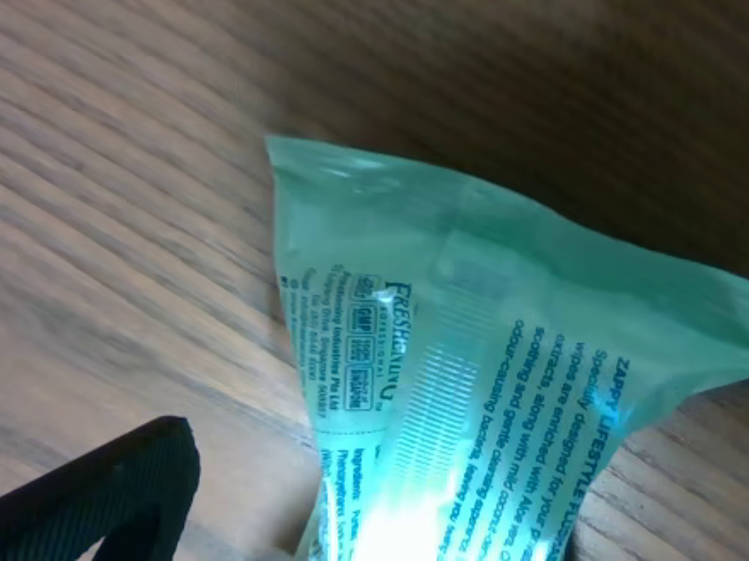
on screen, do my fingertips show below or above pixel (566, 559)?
The fingertips appear above pixel (566, 559) in the picture.
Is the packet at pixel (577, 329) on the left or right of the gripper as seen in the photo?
For the packet at pixel (577, 329), it's right.
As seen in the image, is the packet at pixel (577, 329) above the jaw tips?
Yes.
